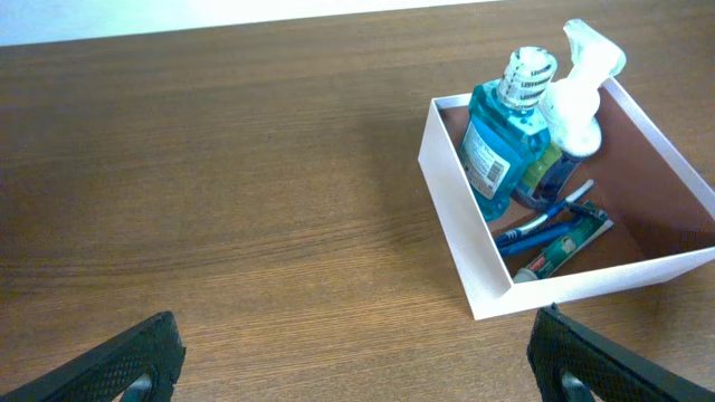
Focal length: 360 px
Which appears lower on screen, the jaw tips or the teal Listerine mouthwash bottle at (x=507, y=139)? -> The jaw tips.
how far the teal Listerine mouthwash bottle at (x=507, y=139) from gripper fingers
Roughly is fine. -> Approximately 240 mm.
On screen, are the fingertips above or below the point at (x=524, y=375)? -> Above.
